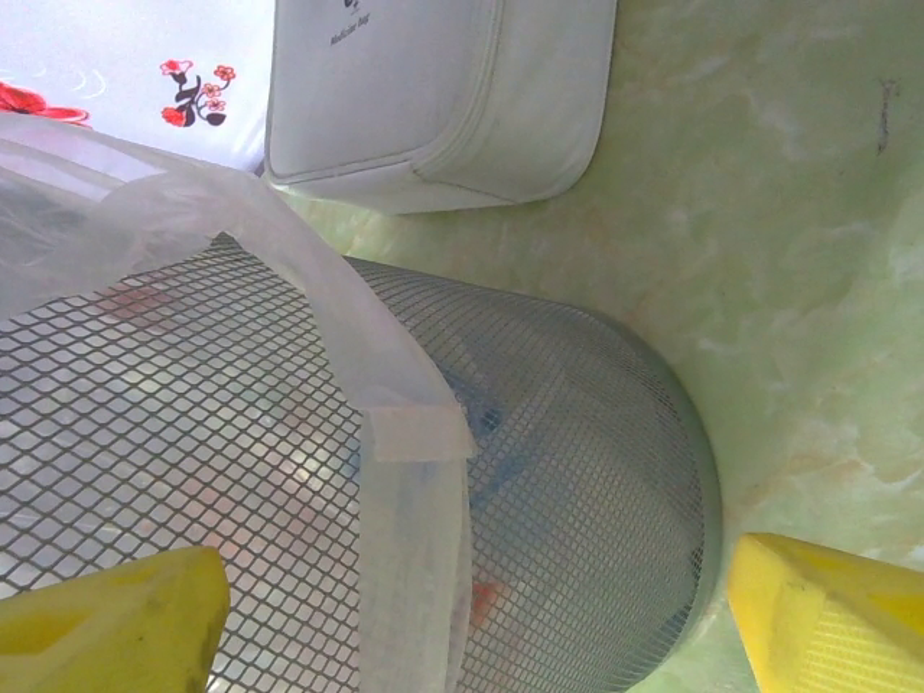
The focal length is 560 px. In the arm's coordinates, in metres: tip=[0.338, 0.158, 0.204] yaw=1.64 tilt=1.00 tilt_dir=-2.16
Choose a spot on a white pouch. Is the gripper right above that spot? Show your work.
White pouch: at (412, 104)
Spot straight below the gripper: (863, 467)
Error right in the image ≈ -0.153 m
Error up in the image ≈ 0.181 m
Image right, in the arm's axes = (cos(yaw), sin(yaw)) = (cos(1.64), sin(1.64)) = (-0.069, 0.998)
Image up, in the arm's axes = (-sin(yaw), cos(yaw)) = (-0.998, -0.069)
Move = error right × image right + error up × image up = -0.153 × (-0.069, 0.998) + 0.181 × (-0.998, -0.069) = (-0.170, -0.165) m
Goal = tip + move = (0.338, 0.158) + (-0.170, -0.165) = (0.168, -0.007) m
Length of the move = √((-0.170)² + (-0.165)²) = 0.237 m
Lined up (within 0.02 m)? 0.237 ≥ 0.02, so no
